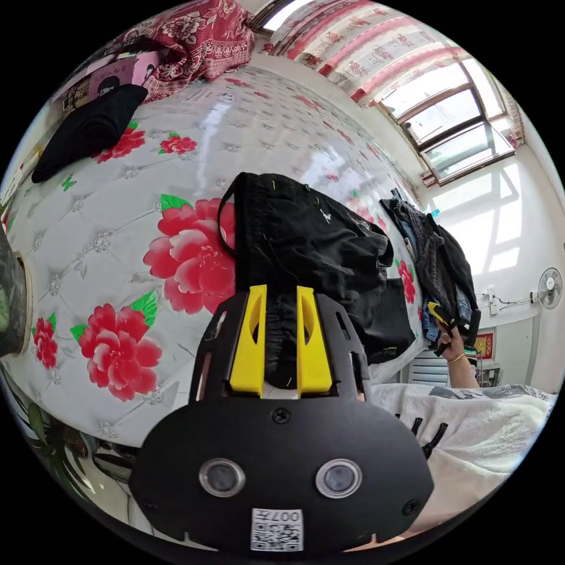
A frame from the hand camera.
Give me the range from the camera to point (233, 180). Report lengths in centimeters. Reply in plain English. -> The estimated depth of point (233, 180) from the camera is 27.5cm.
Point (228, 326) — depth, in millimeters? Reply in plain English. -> Point (228, 326) is at a depth of 84mm.
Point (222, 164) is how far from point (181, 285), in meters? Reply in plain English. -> The vector from point (181, 285) to point (222, 164) has a length of 0.260m.
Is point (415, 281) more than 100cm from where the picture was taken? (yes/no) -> no
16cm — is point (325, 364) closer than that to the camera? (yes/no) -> yes
